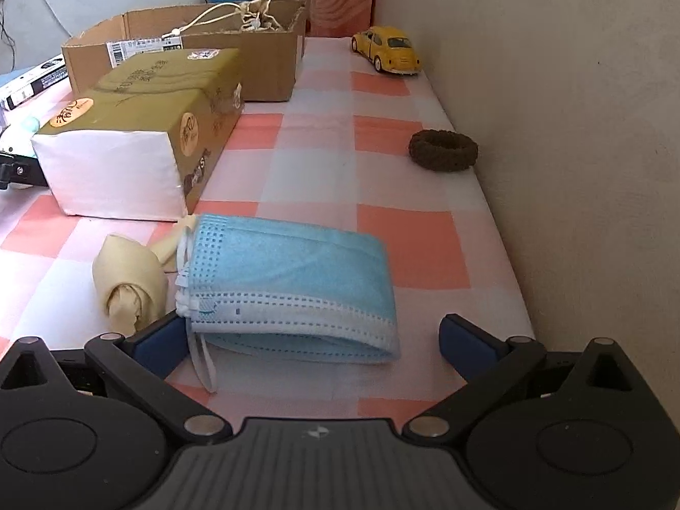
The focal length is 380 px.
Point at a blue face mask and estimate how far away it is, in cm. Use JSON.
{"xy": [261, 288], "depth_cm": 12.6}
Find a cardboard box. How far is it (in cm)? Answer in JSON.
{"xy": [133, 149], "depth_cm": 16.9}
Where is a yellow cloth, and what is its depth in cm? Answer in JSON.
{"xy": [130, 281], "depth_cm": 13.7}
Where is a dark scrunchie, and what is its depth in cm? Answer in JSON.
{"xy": [434, 149], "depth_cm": 23.8}
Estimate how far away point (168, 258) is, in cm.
16.2
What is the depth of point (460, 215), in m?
0.212
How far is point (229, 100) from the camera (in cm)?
24.9
